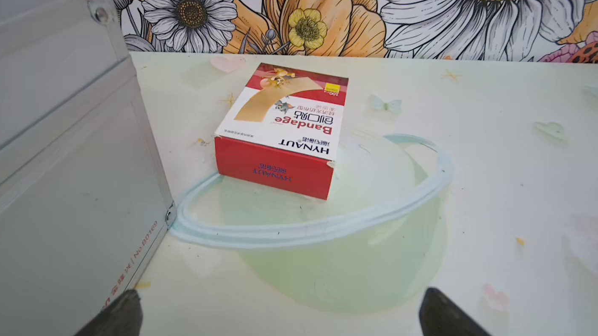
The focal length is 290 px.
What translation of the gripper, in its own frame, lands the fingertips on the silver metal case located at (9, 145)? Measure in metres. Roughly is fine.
Left 0.10 m, then up 0.04 m, then forward 0.03 m.

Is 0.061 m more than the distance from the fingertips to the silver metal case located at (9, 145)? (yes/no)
No.

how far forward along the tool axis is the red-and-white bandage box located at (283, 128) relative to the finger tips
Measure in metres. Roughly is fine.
0.16 m.

